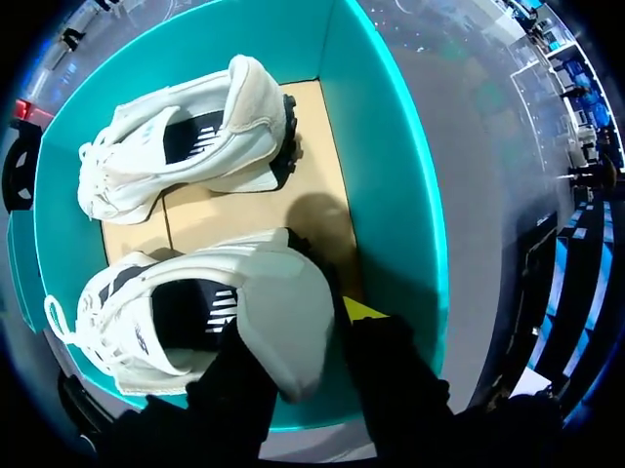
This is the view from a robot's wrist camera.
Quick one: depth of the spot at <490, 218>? 9.7in
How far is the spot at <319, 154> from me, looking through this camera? 8.2in
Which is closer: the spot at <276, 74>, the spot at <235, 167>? The spot at <235, 167>
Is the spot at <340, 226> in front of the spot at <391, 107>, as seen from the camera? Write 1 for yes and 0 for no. 0
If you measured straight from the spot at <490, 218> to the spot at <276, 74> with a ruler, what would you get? 14.4in
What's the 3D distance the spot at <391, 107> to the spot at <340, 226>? 5.5in
